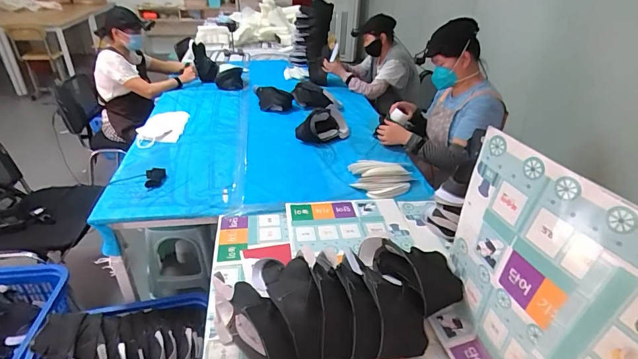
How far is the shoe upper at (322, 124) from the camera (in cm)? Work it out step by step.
Endpoints: (295, 135), (347, 124)
True size ≈ 24.9 cm
Apparent size = √((347 - 295)² + (135 - 124)²) = 53 px
Focal length ≈ 380 px
Distance = focal length × true size / apparent size = 380 × 24.9 / 53 = 178.5 cm
